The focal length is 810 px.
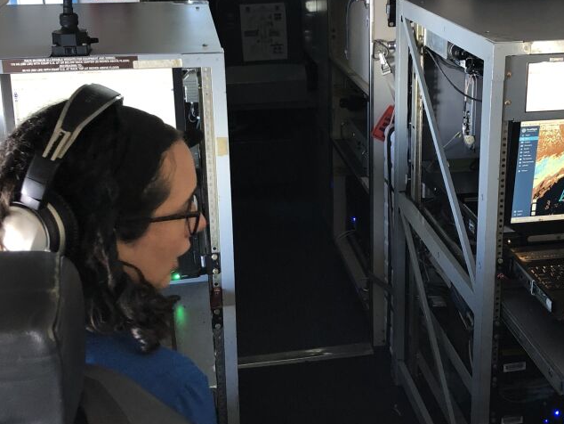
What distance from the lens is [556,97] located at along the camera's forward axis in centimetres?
227

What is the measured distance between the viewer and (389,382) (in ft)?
12.4

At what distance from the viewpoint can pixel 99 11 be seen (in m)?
2.96

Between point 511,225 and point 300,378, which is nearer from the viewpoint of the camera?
point 511,225

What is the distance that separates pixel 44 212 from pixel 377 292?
2.59 metres

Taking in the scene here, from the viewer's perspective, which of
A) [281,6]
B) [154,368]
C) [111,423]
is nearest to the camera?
[111,423]

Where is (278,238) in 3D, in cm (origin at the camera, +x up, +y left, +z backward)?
(-17, 1, -535)

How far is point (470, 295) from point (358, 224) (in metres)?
2.12

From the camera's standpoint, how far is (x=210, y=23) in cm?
263

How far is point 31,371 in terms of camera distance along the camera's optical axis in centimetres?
88

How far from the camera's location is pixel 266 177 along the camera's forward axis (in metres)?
6.05

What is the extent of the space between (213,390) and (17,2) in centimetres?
303

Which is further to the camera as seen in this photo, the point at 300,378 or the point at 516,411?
the point at 300,378

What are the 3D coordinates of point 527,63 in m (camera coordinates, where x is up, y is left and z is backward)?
(0.42, -0.69, -2.23)

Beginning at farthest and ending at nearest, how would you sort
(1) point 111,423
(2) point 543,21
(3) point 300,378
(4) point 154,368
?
(3) point 300,378 > (2) point 543,21 > (4) point 154,368 > (1) point 111,423

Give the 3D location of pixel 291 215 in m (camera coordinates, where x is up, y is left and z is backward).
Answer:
(-0.02, -0.07, -5.72)

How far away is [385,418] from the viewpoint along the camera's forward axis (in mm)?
3521

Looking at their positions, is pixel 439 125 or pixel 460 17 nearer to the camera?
pixel 460 17

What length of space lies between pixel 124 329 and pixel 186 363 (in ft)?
0.48

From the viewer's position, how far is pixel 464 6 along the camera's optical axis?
2888 mm

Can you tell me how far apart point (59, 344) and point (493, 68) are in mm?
1652

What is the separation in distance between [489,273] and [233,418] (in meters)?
0.94

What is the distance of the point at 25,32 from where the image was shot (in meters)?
2.48
